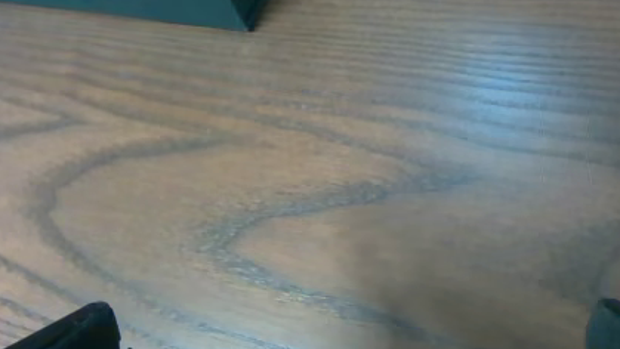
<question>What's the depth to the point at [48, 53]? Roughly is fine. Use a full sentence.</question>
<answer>The point at [48, 53] appears at a camera distance of 28 centimeters.</answer>
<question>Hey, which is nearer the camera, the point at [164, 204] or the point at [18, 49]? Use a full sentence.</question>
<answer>In the comparison between the point at [164, 204] and the point at [18, 49], the closer to the camera is the point at [164, 204].</answer>
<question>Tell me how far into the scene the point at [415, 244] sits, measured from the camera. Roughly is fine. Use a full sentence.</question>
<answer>Judging by eye, the point at [415, 244] is 18 centimeters from the camera.</answer>
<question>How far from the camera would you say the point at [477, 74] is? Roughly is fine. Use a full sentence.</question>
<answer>Judging by eye, the point at [477, 74] is 20 centimeters from the camera.</answer>
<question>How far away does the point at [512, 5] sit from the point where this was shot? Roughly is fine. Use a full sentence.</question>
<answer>The z-distance from the camera to the point at [512, 5] is 21 centimeters.</answer>
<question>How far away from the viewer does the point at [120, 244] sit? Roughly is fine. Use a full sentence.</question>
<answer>The z-distance from the camera to the point at [120, 244] is 21 centimeters.</answer>
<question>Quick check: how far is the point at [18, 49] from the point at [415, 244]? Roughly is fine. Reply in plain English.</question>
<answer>Straight-line distance, the point at [18, 49] to the point at [415, 244]: 25 centimeters.</answer>
